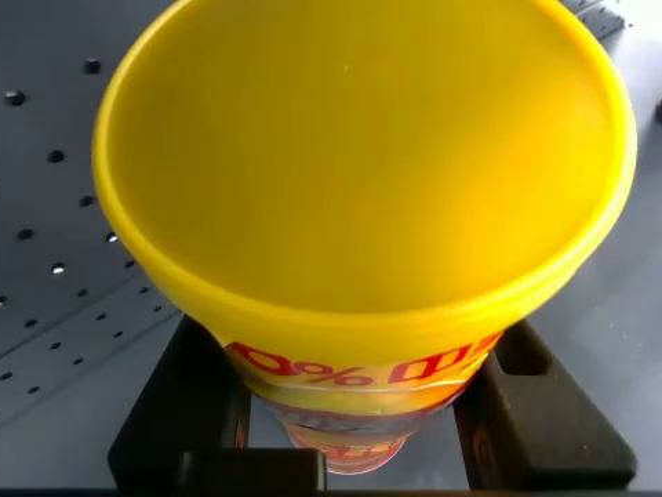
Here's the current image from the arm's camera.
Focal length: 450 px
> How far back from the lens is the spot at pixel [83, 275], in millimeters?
The depth is 234 millimeters.
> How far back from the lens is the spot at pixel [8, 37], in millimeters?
The depth is 154 millimeters.
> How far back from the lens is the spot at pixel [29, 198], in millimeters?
The depth is 193 millimeters.
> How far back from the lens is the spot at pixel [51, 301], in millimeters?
The depth is 230 millimeters.
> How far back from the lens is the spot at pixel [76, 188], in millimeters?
The depth is 204 millimeters.
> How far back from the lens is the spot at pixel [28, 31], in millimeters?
The depth is 156 millimeters.
